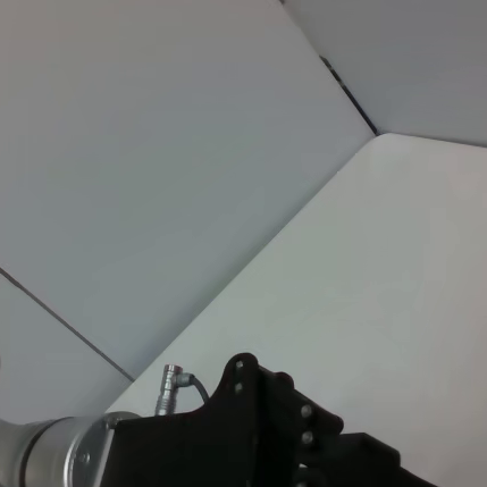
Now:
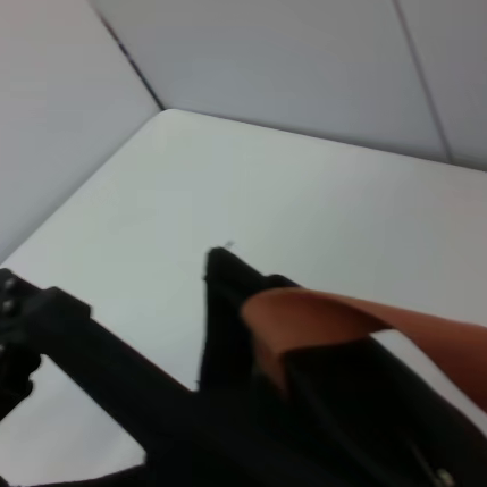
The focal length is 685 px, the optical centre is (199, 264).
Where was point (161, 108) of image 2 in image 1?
[376, 133]
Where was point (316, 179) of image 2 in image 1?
out of view
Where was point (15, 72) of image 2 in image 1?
[230, 109]
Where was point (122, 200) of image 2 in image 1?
[336, 233]
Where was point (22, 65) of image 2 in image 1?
[236, 102]
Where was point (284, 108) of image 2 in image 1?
out of view
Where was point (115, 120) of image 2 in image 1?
[326, 149]
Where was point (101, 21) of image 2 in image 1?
[314, 50]
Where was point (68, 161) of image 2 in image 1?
[279, 193]
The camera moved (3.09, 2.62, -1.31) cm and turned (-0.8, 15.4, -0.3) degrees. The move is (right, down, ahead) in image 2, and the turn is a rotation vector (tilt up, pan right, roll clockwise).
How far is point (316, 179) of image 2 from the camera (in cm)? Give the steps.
Match in image 1: out of view, so can't triangulate
Depth: about 57.9 cm
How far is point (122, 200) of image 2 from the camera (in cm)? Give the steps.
Match in image 1: (336, 233)
Lens distortion: small
With the camera's turn undone = (336, 233) rotated by (0.8, -15.4, 0.3) degrees = (150, 224)
Shift in x = 150 - 122 = 28 px
Pixels from centre = 150 - 199 = -49 px
Depth = (focal length * move right - pixels from centre * move ahead) / shift = (685 * 3.09 - (-49) * (-1.31)) / 28 = (2116.65 - 64.19) / 28 = 2052.46 / 28 = 73.3 cm
